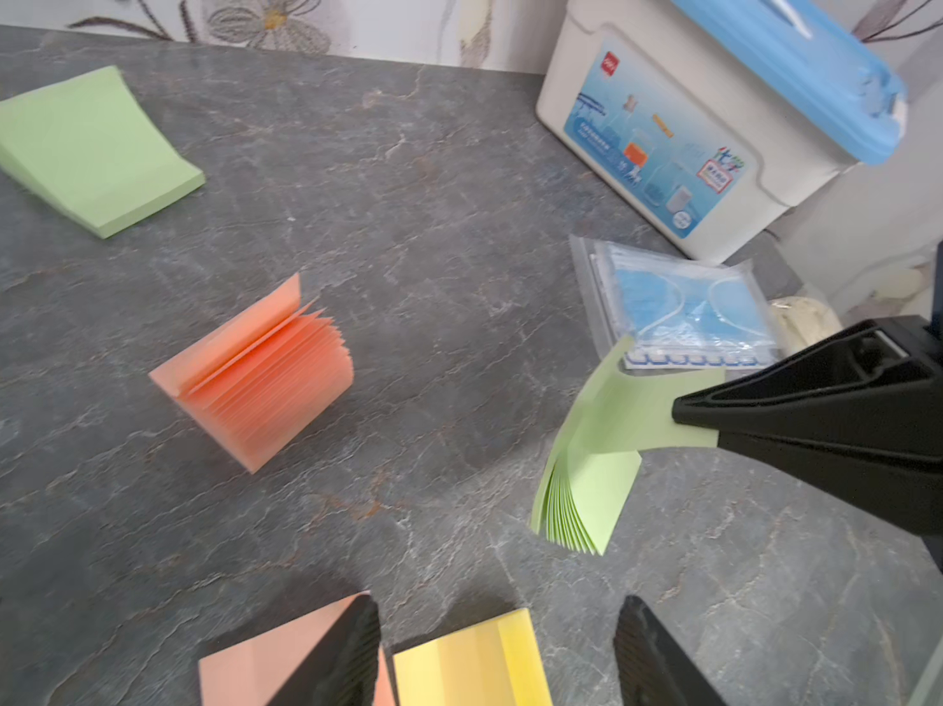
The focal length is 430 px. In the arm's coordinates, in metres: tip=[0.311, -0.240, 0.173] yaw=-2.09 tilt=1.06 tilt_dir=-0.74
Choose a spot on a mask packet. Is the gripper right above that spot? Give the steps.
Mask packet: at (683, 311)
Spot straight below the gripper: (380, 640)
Offset right in the picture ≈ 0.250 m
Offset up in the picture ≈ 0.259 m
Picture right, in the arm's axes = (cos(yaw), sin(yaw)) = (cos(-2.09), sin(-2.09)) = (-0.496, -0.868)
Picture up, in the arm's axes = (-sin(yaw), cos(yaw)) = (0.868, -0.496)
Move = offset right × picture right + offset up × picture up = 0.250 × (-0.496, -0.868) + 0.259 × (0.868, -0.496) = (0.101, -0.345) m
New position = tip + move = (0.311, -0.240) + (0.101, -0.345) = (0.412, -0.585) m
Distance to move = √(0.101² + (-0.345)²) = 0.359 m
Lined up (within 0.02 m)? 0.359 ≥ 0.02, so no
